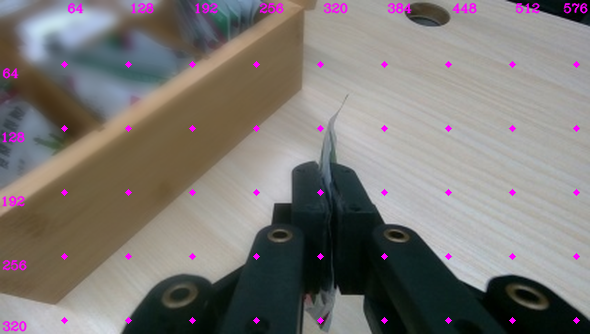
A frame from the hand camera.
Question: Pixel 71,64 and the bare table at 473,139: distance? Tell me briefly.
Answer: Roughly 0.282 m in a straight line.

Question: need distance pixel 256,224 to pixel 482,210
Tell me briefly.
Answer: 0.154 m

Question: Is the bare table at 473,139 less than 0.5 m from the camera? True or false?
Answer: True

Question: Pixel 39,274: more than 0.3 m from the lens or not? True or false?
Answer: False

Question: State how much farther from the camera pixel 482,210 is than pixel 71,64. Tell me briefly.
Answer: 0.034 m, approximately.

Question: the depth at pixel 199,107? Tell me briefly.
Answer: Its depth is about 0.180 m.

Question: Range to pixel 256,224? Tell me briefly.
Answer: Pixel 256,224 sits about 0.199 m away.

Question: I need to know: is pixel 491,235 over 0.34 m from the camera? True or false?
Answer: False

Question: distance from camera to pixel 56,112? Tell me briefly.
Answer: The camera is 0.191 m from pixel 56,112.

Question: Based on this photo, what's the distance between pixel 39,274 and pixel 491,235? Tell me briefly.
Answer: Just about 0.262 m.

